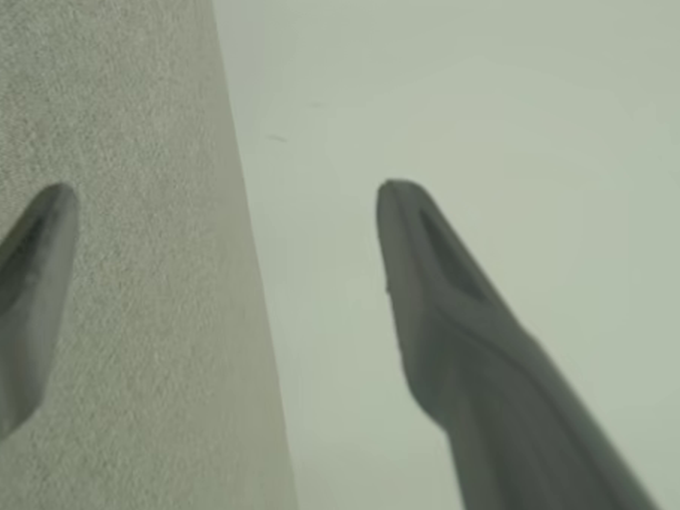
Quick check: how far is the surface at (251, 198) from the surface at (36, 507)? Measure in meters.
0.539 meters.
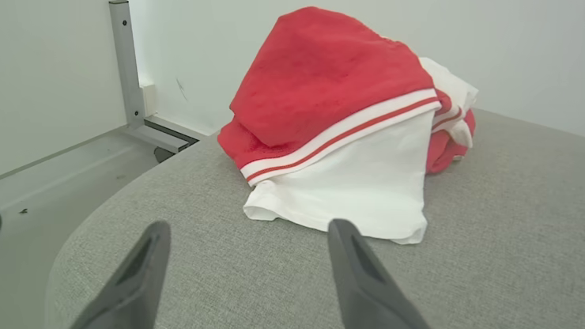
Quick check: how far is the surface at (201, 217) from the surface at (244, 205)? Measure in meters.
0.036 meters.
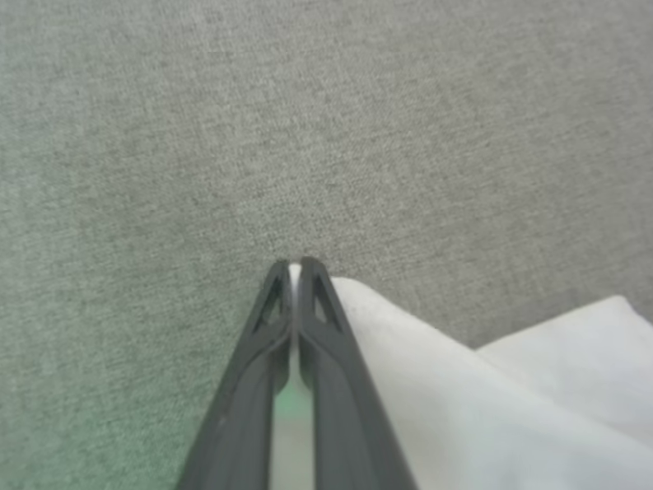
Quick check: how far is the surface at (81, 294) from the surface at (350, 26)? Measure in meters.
0.111 meters.
